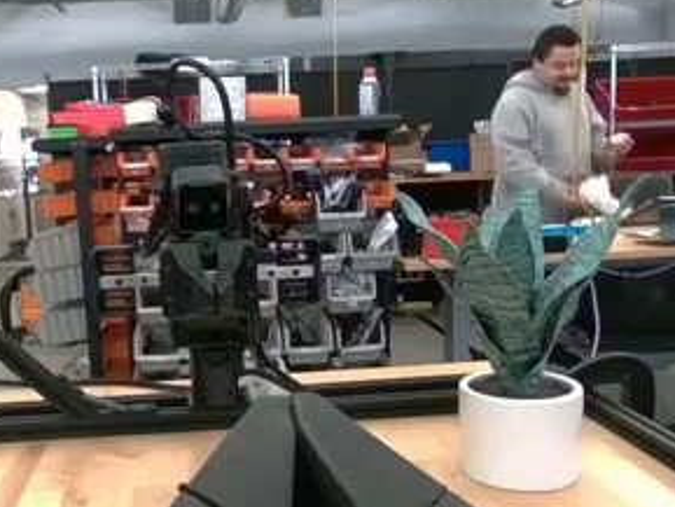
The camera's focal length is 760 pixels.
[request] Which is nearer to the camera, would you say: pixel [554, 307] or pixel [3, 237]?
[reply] pixel [554, 307]
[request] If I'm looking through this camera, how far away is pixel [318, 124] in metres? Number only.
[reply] 2.30
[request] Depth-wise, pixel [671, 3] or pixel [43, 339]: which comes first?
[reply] pixel [43, 339]
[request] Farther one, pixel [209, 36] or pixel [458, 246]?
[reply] pixel [209, 36]
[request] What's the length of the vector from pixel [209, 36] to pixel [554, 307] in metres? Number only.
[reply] 4.61
